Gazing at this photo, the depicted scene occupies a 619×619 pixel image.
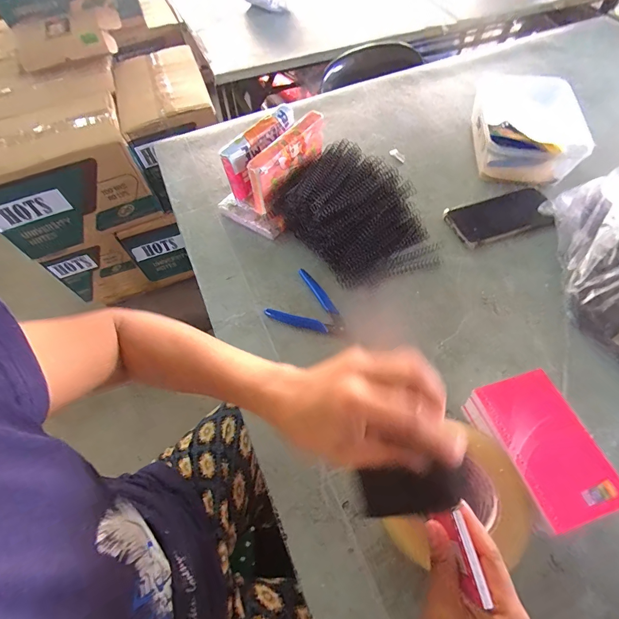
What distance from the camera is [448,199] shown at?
2.006 feet

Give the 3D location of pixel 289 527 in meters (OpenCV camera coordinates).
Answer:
(-0.021, 0.222, 0.347)

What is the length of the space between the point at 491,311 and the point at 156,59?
1.64 metres

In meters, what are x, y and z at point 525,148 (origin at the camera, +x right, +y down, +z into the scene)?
(0.361, -0.270, 0.568)

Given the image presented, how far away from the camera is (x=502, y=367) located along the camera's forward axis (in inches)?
16.67

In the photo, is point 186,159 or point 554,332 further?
point 186,159

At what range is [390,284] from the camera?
488mm

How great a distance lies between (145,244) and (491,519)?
136.6 cm

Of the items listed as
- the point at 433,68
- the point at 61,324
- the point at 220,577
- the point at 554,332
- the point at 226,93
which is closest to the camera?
the point at 61,324

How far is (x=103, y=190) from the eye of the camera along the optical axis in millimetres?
1100

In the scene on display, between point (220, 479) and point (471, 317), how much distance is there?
0.42 metres

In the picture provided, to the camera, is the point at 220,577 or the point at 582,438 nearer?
the point at 582,438

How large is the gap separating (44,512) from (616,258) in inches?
25.31

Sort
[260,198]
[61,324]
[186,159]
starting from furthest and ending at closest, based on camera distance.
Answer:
[186,159], [260,198], [61,324]

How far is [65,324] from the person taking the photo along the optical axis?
299 millimetres

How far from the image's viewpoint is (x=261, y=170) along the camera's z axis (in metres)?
0.48

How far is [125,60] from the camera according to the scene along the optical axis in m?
1.38

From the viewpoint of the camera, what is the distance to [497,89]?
73.5 centimetres

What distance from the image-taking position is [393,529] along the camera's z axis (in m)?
0.33

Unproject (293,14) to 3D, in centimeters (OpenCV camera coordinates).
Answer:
(-6.9, -123.3, 142.0)

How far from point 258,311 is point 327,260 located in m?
0.12

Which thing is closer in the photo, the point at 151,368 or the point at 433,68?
the point at 151,368

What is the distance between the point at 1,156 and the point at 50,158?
15.8 centimetres
